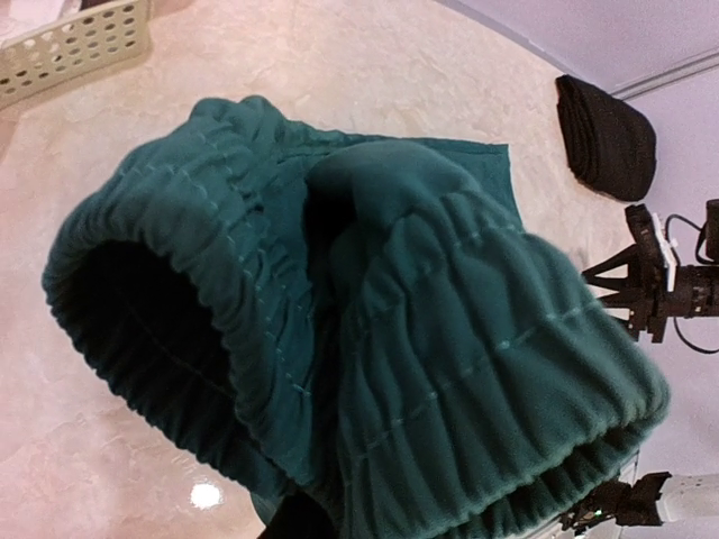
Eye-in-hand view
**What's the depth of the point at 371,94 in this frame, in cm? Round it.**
Approx. 36 cm.

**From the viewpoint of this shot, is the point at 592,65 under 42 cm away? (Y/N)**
N.

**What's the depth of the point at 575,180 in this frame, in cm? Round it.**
Approx. 52 cm.

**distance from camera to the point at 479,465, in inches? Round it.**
Approx. 2 in.

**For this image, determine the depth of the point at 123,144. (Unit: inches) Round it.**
Approx. 10 in.

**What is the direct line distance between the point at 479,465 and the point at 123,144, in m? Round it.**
Approx. 0.31 m.

